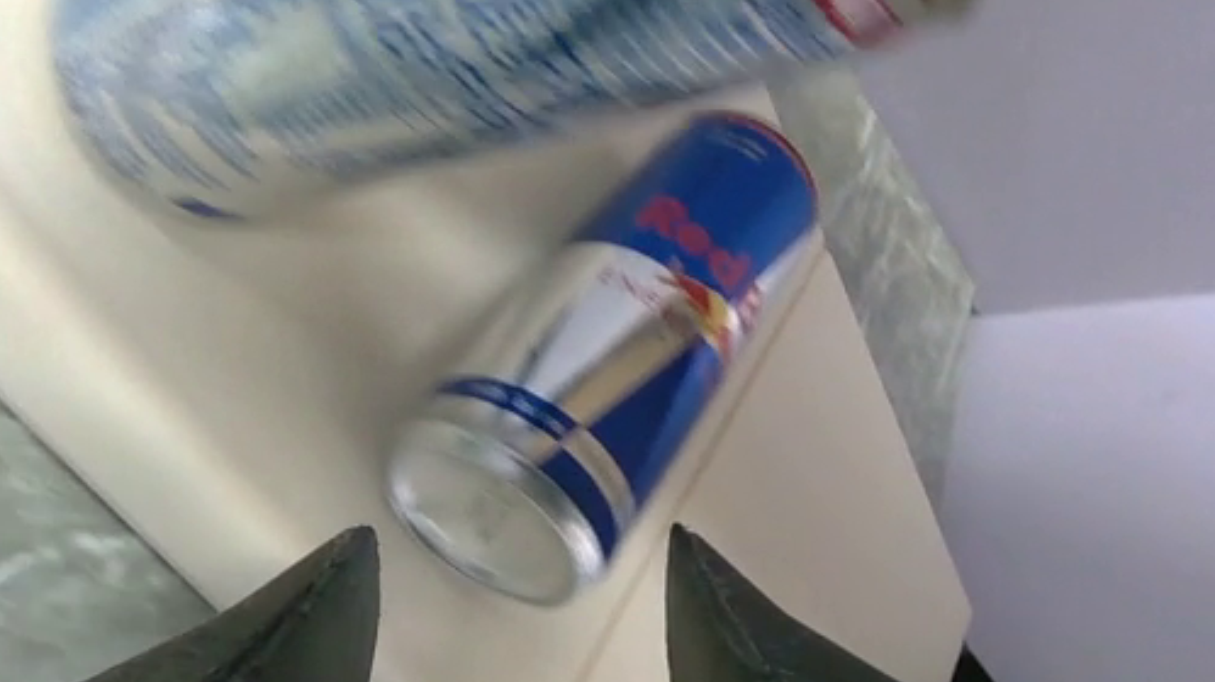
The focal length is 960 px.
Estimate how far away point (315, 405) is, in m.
0.196
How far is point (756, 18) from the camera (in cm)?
9.5
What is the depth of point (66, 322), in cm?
16.1
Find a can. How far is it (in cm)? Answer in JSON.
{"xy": [524, 466], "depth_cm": 18.5}
